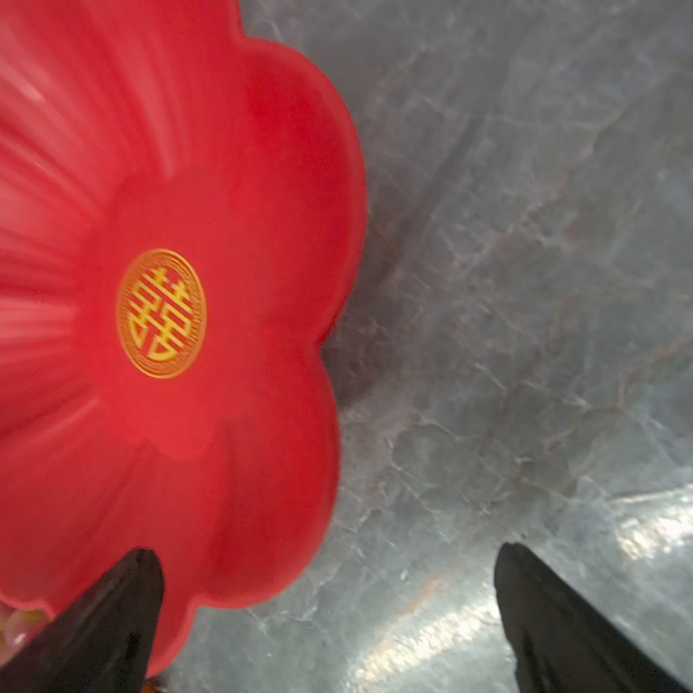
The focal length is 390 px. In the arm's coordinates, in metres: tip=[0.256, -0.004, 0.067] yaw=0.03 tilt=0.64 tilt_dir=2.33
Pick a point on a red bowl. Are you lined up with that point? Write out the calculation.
Red bowl: pixel (140, 183)
Where the gripper would land if lowered vertically: (391, 484)
Error right in the image ~ -0.128 m
Error up in the image ~ 0.127 m
Image right, in the arm's axes = (cos(yaw), sin(yaw)) = (cos(0.03), sin(0.03)) = (1.000, 0.030)
Image up, in the arm's axes = (-sin(yaw), cos(yaw)) = (-0.030, 1.000)
Move = error right * image right + error up * image up = -0.128 * (1.000, 0.030) + 0.127 * (-0.030, 1.000) = (-0.132, 0.123) m
New position = tip + move = (0.256, -0.004) + (-0.132, 0.123) = (0.124, 0.119) m
Distance to move = sqrt((-0.132)**2 + 0.123**2) = 0.180 m
Lined up (within 0.02 m)? 0.180 >= 0.02, so no
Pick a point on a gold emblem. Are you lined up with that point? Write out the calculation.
Gold emblem: pixel (160, 304)
Where the gripper would land if lowered vertically: (391, 484)
Error right in the image ~ -0.118 m
Error up in the image ~ 0.069 m
Image right, in the arm's axes = (cos(yaw), sin(yaw)) = (cos(0.03), sin(0.03)) = (1.000, 0.030)
Image up, in the arm's axes = (-sin(yaw), cos(yaw)) = (-0.030, 1.000)
Move = error right * image right + error up * image up = -0.118 * (1.000, 0.030) + 0.069 * (-0.030, 1.000) = (-0.120, 0.065) m
New position = tip + move = (0.256, -0.004) + (-0.120, 0.065) = (0.136, 0.061) m
Distance to move = sqrt((-0.120)**2 + 0.065**2) = 0.136 m
Lined up (within 0.02 m)? 0.136 >= 0.02, so no
